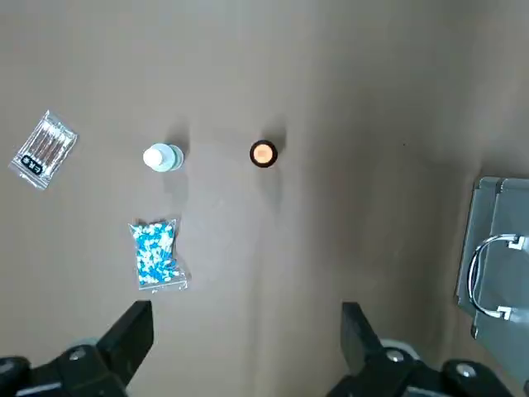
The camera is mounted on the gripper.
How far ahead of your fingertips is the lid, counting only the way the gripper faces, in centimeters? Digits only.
29.2
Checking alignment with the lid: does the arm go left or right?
right
